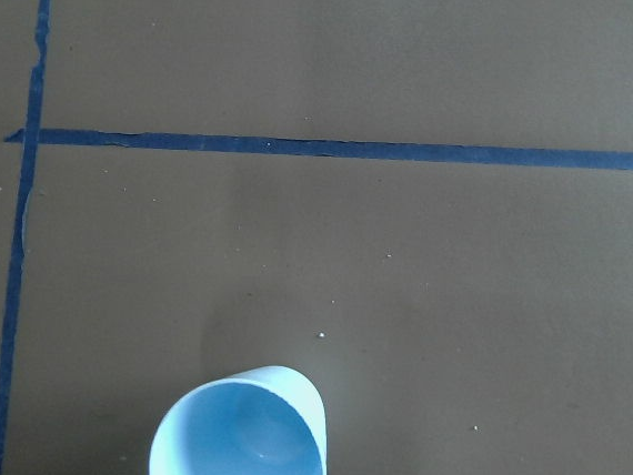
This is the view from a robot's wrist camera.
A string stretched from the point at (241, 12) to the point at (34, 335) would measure 24.0 cm.
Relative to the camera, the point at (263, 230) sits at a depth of 31.2 cm.
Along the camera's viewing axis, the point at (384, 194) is 30.3 cm out.
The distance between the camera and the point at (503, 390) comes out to 29.0 cm.
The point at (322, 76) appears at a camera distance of 31.1 cm.
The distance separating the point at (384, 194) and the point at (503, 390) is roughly 13.0 cm.
